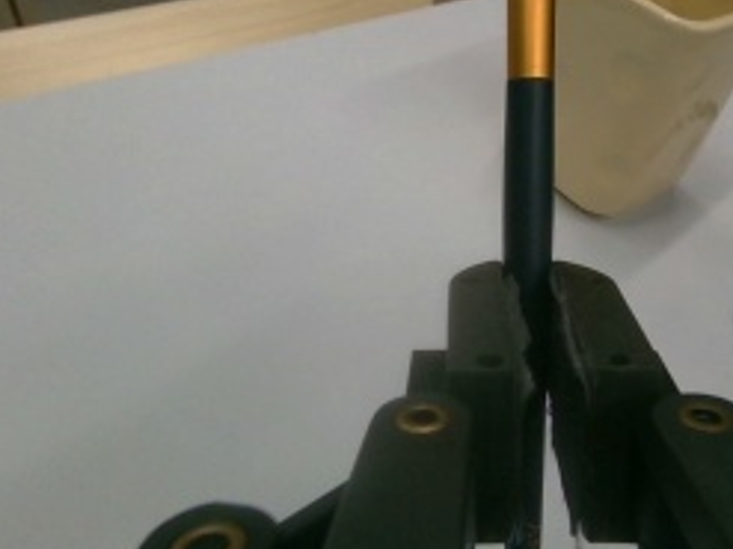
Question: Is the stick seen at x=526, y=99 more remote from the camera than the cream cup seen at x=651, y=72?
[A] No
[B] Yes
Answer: A

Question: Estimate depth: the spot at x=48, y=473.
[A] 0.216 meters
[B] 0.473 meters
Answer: A

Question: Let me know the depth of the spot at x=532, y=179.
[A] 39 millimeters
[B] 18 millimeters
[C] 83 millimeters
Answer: C

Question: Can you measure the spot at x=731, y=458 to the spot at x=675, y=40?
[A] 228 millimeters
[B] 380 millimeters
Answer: A

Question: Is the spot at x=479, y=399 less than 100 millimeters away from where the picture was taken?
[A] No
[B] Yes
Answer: B

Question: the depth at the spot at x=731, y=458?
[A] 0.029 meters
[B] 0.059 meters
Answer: B

